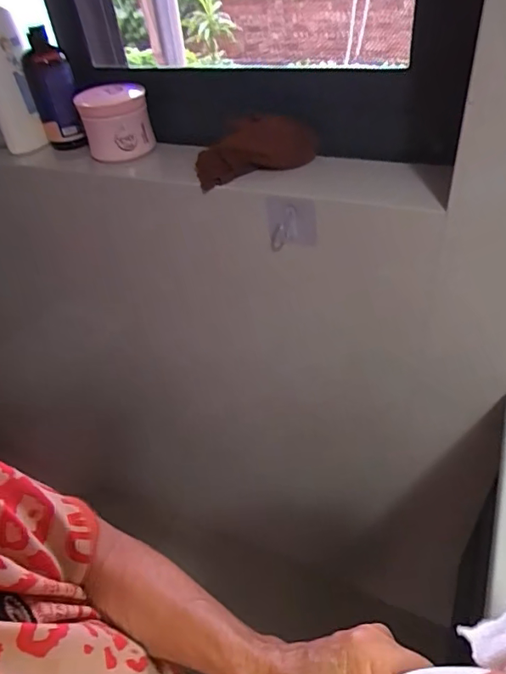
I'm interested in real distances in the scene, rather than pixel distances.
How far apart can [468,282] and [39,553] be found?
0.543m

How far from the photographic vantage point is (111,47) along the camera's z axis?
2.437 ft

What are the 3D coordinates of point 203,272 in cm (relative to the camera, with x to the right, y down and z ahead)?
(-8.3, -10.9, 81.0)

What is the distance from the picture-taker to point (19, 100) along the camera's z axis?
777 millimetres

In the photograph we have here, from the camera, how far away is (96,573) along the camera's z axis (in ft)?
1.159

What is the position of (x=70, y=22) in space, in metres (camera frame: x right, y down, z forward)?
(-0.277, -0.475, 0.731)

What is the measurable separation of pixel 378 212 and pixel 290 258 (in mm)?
139

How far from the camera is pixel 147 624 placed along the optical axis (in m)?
0.331

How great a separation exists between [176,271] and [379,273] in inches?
14.78

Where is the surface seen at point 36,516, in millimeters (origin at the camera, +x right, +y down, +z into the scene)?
(-144, 119, 321)

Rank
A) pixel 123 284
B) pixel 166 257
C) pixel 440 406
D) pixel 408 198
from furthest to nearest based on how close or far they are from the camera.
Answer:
pixel 123 284 > pixel 166 257 > pixel 440 406 > pixel 408 198

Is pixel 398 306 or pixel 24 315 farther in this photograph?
pixel 24 315

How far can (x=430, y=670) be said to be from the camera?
247 millimetres

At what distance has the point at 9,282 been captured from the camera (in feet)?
3.675

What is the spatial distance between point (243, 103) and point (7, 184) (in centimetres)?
44.8

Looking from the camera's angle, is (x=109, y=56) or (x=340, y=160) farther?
(x=109, y=56)

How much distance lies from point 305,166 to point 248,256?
14.9 cm

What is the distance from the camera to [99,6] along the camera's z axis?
729 millimetres

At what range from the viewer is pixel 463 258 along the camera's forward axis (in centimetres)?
57.9

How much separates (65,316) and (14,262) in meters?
0.157

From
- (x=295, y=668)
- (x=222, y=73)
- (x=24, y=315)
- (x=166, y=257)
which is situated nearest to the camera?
(x=295, y=668)

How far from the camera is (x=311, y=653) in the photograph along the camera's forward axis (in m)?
0.277

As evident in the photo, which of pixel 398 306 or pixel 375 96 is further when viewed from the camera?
pixel 398 306
